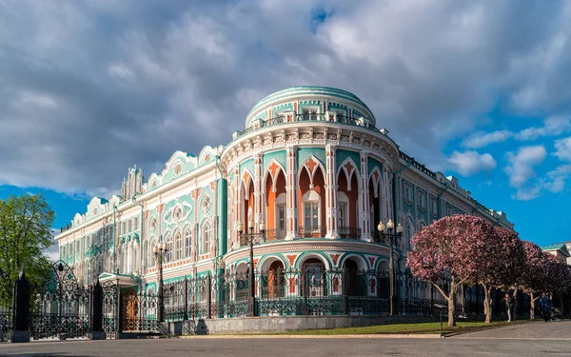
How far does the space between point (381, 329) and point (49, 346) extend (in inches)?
451

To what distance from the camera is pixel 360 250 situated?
1313 inches

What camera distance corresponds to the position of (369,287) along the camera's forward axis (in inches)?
1304

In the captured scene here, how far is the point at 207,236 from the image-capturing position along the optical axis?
4169cm

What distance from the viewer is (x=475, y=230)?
98.1 feet

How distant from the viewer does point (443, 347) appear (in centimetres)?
1455

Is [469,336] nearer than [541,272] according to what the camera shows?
Yes

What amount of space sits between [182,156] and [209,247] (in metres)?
7.99

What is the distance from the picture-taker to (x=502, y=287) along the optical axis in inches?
1403

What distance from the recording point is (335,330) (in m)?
24.1

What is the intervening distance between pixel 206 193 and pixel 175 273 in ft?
20.7

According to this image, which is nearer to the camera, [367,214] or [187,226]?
[367,214]

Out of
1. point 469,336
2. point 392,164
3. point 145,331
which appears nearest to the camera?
point 469,336

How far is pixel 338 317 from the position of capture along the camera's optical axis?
26141mm

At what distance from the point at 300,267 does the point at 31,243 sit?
75.4 ft

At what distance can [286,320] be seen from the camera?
2586cm

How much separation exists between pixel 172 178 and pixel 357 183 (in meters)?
16.6

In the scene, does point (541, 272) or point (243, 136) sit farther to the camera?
point (541, 272)

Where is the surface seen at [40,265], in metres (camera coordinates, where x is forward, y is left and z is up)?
(45.22, 17.54, -6.20)

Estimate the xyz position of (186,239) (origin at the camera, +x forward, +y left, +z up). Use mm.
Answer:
(43938, 6915, -4235)

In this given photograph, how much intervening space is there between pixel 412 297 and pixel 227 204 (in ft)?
41.2

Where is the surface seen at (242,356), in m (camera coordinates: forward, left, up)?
(12.19, 0.84, -3.43)

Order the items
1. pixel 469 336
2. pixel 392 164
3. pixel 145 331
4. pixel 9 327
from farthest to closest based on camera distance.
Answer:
pixel 392 164, pixel 145 331, pixel 9 327, pixel 469 336
